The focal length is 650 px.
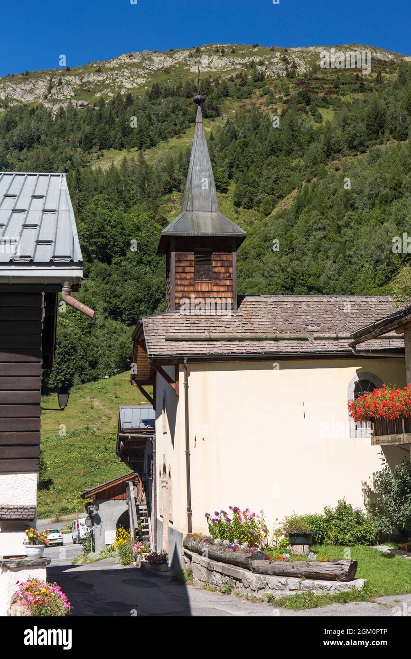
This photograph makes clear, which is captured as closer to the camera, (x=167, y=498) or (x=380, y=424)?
(x=380, y=424)

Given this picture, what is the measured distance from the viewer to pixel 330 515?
50.6ft

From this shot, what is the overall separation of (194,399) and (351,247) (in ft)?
183

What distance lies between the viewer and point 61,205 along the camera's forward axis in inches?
381

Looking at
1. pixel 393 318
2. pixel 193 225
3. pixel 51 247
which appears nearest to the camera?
pixel 51 247

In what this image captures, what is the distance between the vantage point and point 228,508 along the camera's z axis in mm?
15266

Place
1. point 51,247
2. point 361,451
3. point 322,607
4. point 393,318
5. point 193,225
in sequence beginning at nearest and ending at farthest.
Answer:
point 51,247, point 322,607, point 393,318, point 361,451, point 193,225

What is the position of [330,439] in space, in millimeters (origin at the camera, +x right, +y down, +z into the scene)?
(3068, 2717, 16016)

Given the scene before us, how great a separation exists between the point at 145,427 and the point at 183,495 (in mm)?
9036

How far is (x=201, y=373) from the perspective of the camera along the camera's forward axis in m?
15.8

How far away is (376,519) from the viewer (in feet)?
48.4

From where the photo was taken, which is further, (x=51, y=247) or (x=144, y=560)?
(x=144, y=560)

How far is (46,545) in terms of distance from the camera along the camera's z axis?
25.7ft

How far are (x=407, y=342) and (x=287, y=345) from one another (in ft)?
10.1

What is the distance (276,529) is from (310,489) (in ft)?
4.28

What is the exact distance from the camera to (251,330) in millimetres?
16859

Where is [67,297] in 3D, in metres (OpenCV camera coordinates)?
(-1.60, -0.37, 7.54)

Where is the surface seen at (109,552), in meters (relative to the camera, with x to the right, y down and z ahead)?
(-3.85, 8.93, 26.08)

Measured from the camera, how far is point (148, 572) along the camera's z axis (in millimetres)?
17391

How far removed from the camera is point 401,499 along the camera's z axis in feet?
43.5

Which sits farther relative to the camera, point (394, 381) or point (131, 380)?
point (131, 380)

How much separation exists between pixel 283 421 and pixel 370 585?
5455 millimetres

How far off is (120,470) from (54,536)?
17668 mm
